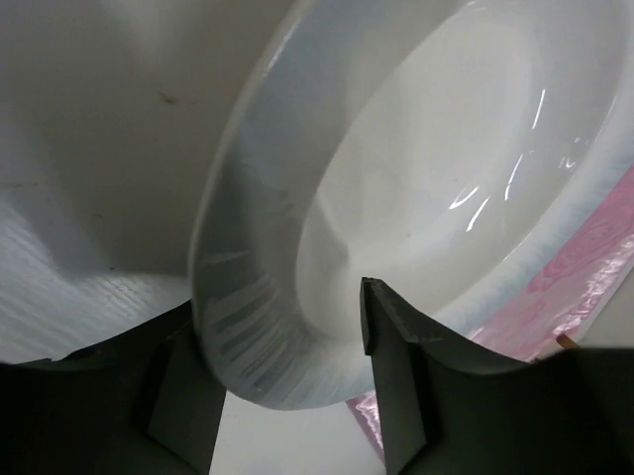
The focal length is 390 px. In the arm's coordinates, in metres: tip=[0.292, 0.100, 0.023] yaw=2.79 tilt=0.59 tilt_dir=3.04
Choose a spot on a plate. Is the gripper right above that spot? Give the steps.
Plate: pixel (423, 147)
Where the gripper would land: (301, 284)
Offset right in the image ~ 0.053 m
Offset up in the image ~ 0.043 m
Image right, in the arm's axes = (cos(yaw), sin(yaw)) = (cos(2.79), sin(2.79)) = (-0.939, 0.344)
Image up, in the arm's axes = (-sin(yaw), cos(yaw)) = (-0.344, -0.939)
Move = offset right * image right + offset up * image up = 0.053 * (-0.939, 0.344) + 0.043 * (-0.344, -0.939) = (-0.065, -0.022) m
Target = tip + move = (0.292, 0.100) + (-0.065, -0.022) = (0.227, 0.078) m
Distance to move = sqrt((-0.065)**2 + (-0.022)**2) = 0.069 m
Lined up (within 0.02 m)? 0.069 >= 0.02, so no
